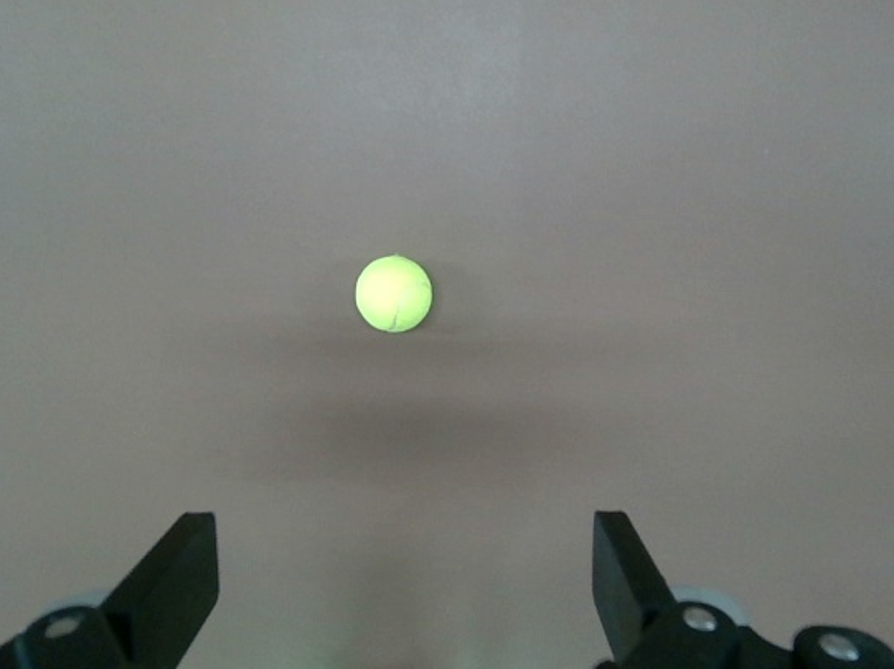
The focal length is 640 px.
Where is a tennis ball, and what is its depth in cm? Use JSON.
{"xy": [393, 290], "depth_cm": 53.0}
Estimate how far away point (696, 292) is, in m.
0.583
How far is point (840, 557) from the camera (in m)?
0.628
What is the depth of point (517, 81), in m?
0.551
